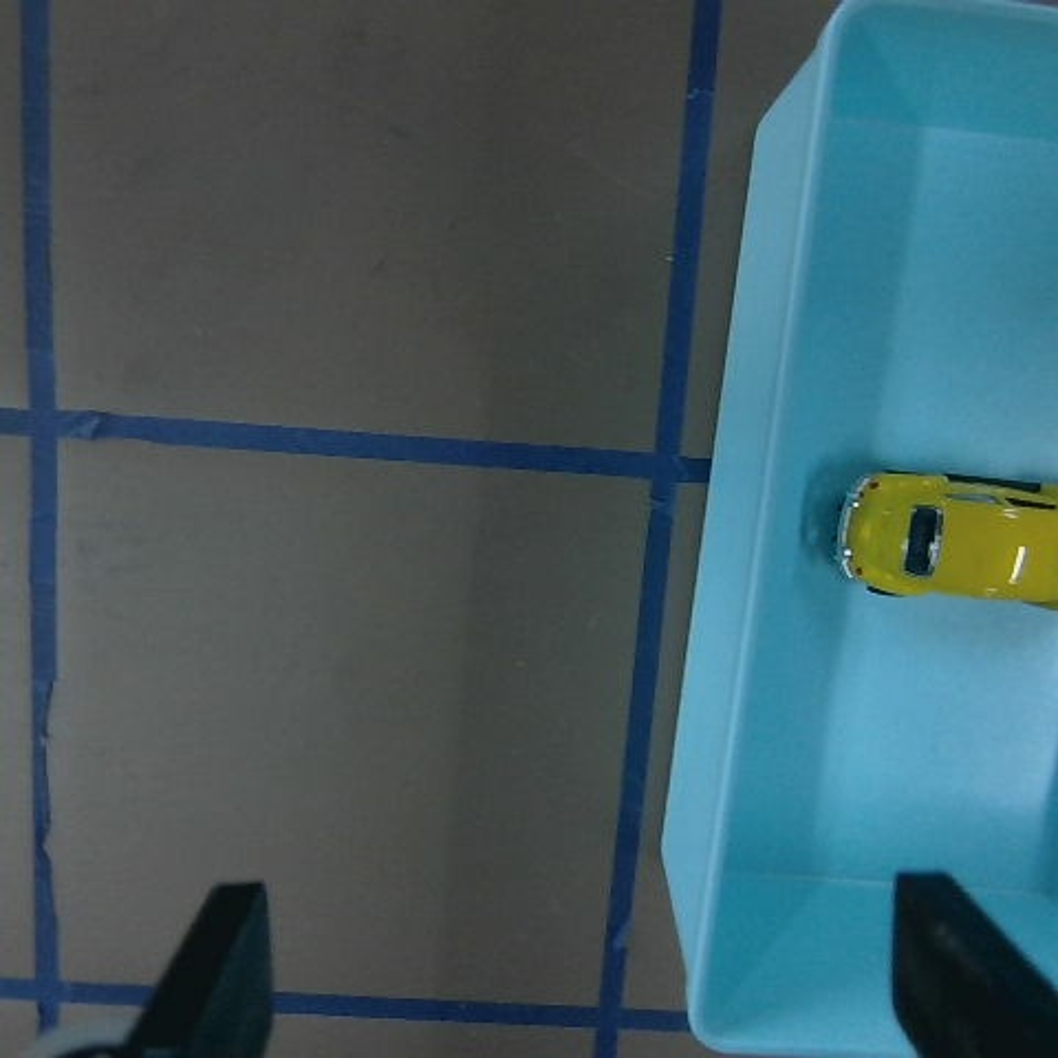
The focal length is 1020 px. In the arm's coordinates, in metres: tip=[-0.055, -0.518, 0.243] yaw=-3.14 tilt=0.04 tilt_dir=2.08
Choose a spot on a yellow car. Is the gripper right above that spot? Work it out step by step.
Yellow car: pixel (986, 538)
Spot straight below the gripper: (518, 596)
Gap right in the picture ≈ 0.168 m
Gap up in the picture ≈ 0.025 m
Picture right, in the arm's axes = (cos(yaw), sin(yaw)) = (cos(-3.14), sin(-3.14)) = (-1.000, -0.002)
Picture up, in the arm's axes = (-sin(yaw), cos(yaw)) = (0.002, -1.000)
Move = gap right × picture right + gap up × picture up = 0.168 × (-1.000, -0.002) + 0.025 × (0.002, -1.000) = (-0.168, -0.025) m
New position = tip + move = (-0.055, -0.518) + (-0.168, -0.025) = (-0.223, -0.543) m
Distance to move = √((-0.168)² + (-0.025)²) = 0.170 m
Lined up (within 0.02 m)? 0.170 ≥ 0.02, so no
